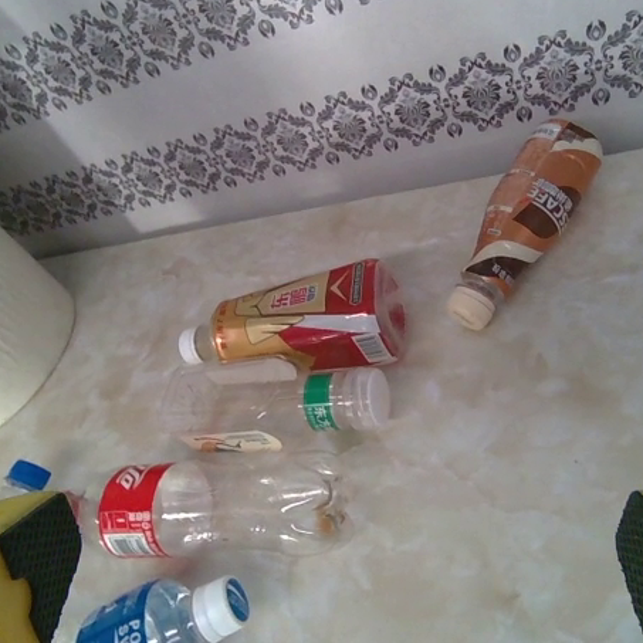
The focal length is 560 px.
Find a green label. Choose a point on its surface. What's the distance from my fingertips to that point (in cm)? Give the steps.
Where the fingertips would meet: pixel (350, 519), depth ~ 9.3 cm
Green label: pixel (315, 400), depth ~ 36.6 cm
Forward = object depth - fingertip depth = 36.6 - 9.3 = 27.3 cm
Right of the fingertips ~ -2.1 cm
Down from the fingertips ~ 2.5 cm
Total distance = sqrt(forward**2 + right**2 + down**2) = sqrt(27.3**2 + (-2.1)**2 + 2.5**2) = 27.5 cm
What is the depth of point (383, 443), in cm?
38.2
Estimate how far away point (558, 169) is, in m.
0.393
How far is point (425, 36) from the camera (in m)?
0.427
